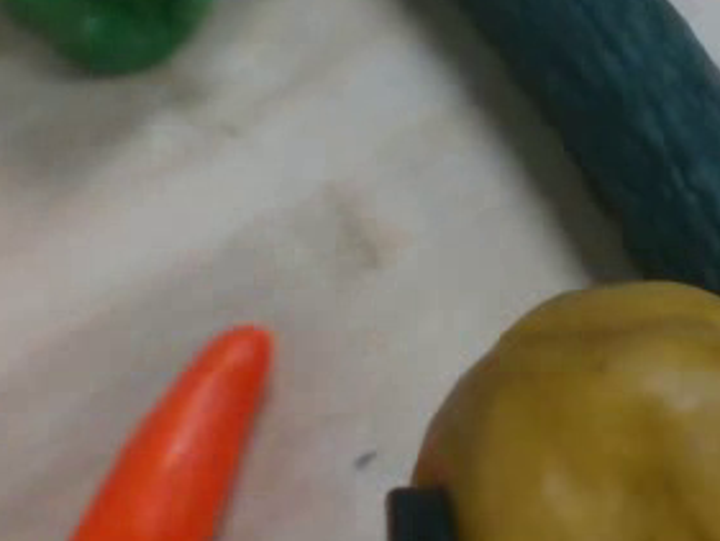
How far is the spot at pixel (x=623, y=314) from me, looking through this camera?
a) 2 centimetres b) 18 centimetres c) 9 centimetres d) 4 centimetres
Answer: b
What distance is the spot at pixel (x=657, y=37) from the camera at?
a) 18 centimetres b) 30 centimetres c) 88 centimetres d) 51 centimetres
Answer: b
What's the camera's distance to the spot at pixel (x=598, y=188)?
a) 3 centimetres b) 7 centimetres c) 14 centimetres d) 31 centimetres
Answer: d
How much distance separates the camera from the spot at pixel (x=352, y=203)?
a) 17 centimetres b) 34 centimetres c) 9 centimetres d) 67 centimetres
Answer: b
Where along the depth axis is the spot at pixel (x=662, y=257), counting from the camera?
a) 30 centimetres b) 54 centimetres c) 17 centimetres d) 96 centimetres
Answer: a
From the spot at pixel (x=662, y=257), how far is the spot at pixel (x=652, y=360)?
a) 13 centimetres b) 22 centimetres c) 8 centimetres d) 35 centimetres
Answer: a
